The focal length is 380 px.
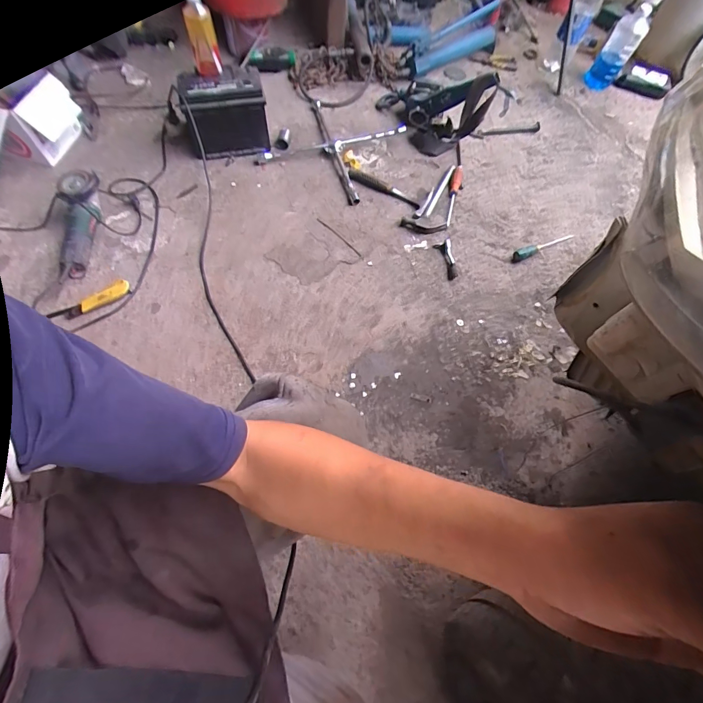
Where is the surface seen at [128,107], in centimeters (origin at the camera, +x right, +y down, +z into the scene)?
(-69.8, -76.3, 118.8)

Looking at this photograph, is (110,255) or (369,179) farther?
(369,179)

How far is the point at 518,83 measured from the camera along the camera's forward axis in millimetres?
1464

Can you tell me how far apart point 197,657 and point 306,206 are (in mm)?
1035

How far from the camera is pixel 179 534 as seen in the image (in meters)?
0.365

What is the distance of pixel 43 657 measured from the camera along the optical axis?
32.8 cm

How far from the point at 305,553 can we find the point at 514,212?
1120 mm

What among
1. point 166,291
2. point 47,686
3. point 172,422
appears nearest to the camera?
point 172,422

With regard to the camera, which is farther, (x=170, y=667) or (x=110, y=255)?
(x=110, y=255)

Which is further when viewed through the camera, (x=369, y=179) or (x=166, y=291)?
(x=369, y=179)

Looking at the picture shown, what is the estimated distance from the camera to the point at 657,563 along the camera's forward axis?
0.500ft

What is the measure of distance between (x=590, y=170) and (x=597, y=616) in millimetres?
1588

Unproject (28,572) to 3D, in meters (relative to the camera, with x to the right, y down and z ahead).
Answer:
(-0.204, 0.139, 0.240)

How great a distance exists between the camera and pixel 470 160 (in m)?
1.276

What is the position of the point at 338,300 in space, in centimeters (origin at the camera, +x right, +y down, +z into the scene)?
(-3.5, -13.3, 99.9)

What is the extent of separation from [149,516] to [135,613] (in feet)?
0.336

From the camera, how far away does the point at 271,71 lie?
4.095 ft

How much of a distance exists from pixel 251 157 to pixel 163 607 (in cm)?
113.6

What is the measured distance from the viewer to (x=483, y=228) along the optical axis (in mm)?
1149

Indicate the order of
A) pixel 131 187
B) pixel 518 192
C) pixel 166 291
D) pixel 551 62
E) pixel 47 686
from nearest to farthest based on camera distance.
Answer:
pixel 47 686
pixel 166 291
pixel 131 187
pixel 518 192
pixel 551 62

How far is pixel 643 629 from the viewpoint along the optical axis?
0.153m

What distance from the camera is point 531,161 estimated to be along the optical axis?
129.9 cm

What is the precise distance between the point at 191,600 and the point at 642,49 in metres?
2.231
